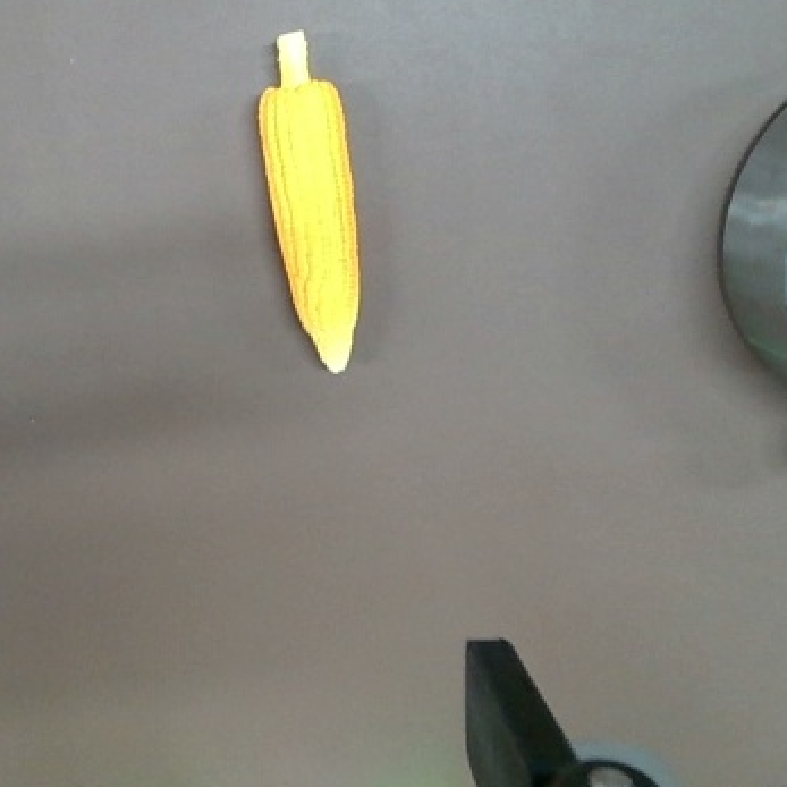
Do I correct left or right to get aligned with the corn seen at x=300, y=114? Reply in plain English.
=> It's right for the corn seen at x=300, y=114.
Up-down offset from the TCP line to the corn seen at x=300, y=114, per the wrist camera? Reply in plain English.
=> That's 14.7 cm up, gripper frame.
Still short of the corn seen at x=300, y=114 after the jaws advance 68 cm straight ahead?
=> nope
